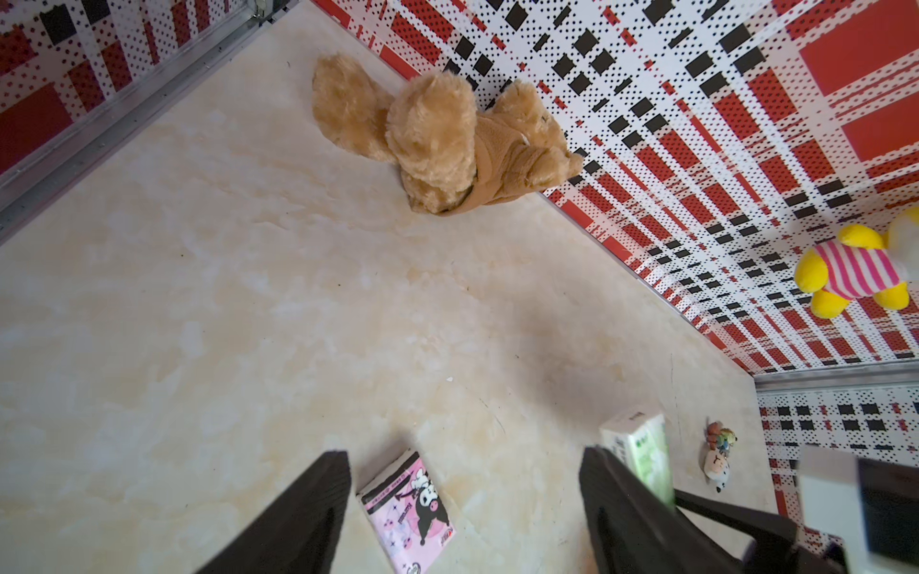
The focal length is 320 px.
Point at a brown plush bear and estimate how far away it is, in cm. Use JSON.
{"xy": [375, 126], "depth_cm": 29.0}
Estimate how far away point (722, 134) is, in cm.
42.3
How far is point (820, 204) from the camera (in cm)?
46.2
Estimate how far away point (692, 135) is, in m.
0.436
